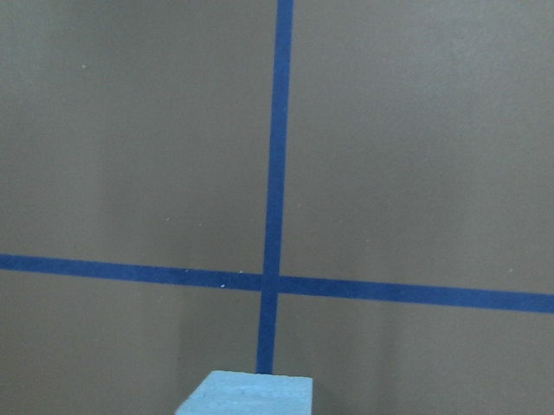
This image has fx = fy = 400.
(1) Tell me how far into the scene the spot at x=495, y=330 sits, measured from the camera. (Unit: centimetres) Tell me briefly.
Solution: The camera sees the spot at x=495, y=330 at a depth of 23.3 cm.
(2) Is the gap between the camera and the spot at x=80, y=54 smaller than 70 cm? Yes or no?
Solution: Yes.
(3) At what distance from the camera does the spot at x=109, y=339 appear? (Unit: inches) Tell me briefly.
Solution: The spot at x=109, y=339 is at a depth of 10.3 in.
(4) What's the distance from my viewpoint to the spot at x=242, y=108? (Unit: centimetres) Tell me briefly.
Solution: The spot at x=242, y=108 has a depth from the camera of 26.3 cm.
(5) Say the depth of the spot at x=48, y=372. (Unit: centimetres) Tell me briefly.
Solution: The camera sees the spot at x=48, y=372 at a depth of 26.6 cm.
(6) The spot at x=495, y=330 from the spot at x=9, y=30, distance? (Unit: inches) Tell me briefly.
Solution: The 3D distance between the spot at x=495, y=330 and the spot at x=9, y=30 comes to 15.1 in.
